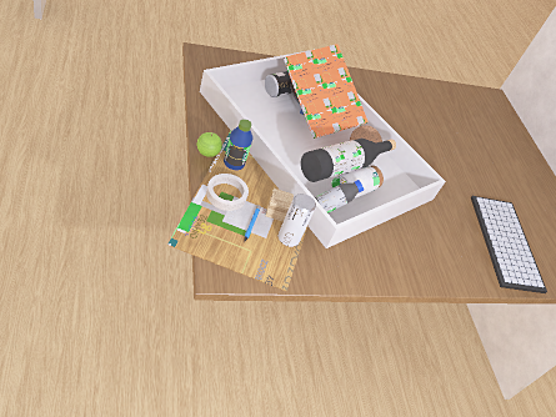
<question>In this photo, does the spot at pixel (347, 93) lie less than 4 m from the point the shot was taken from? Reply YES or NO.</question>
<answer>YES</answer>
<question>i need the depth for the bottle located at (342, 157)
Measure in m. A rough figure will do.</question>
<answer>1.4</answer>
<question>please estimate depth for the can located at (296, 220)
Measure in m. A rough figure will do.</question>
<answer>1.2</answer>
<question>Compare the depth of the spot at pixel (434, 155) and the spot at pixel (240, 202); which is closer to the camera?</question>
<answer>spot at pixel (240, 202)</answer>
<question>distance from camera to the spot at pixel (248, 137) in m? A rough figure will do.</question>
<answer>1.4</answer>
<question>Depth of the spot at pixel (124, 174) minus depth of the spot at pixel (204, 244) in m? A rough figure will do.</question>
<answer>0.9</answer>
